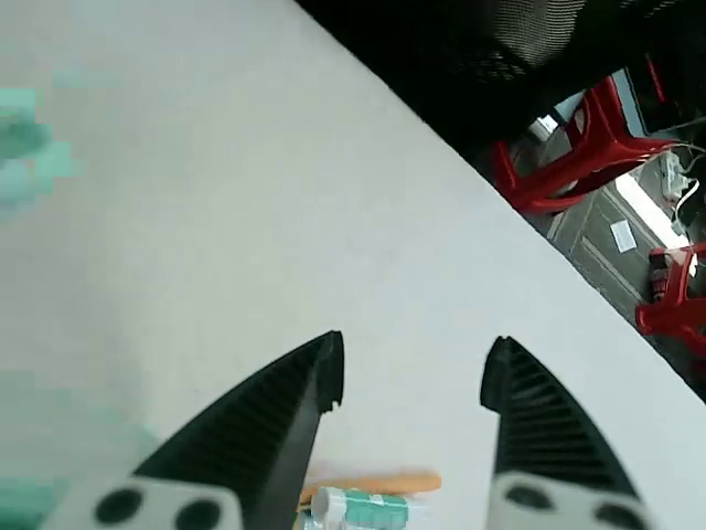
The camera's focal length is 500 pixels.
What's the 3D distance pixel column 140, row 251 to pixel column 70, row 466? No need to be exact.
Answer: About 115 mm, straight-line.
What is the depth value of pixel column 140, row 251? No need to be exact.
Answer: Roughly 283 mm.
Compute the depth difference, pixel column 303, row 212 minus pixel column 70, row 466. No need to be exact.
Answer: by 90 mm
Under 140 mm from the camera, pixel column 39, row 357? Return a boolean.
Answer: False
